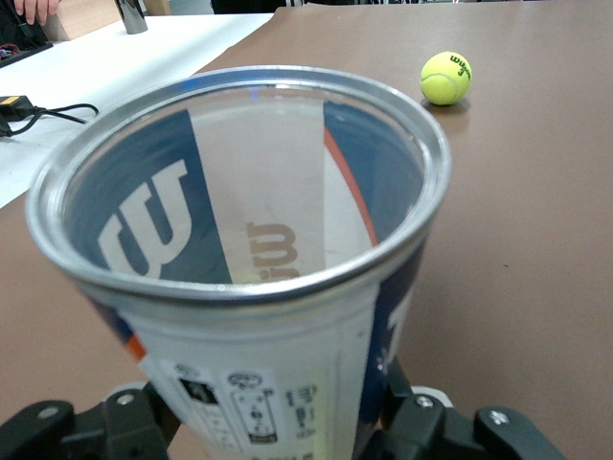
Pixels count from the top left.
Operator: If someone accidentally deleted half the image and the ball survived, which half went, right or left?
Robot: Left
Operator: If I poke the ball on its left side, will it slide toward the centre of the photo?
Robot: No
